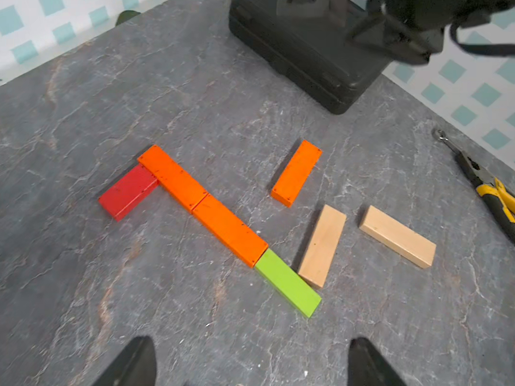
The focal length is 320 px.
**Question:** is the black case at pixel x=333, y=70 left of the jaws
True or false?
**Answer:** False.

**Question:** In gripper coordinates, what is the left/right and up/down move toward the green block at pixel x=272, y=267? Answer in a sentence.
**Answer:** To line the gripper up with the green block at pixel x=272, y=267 in its own frame, it should move 1.0 inches to the right and 6.1 inches down.

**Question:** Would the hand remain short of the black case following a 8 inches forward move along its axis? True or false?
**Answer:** True.

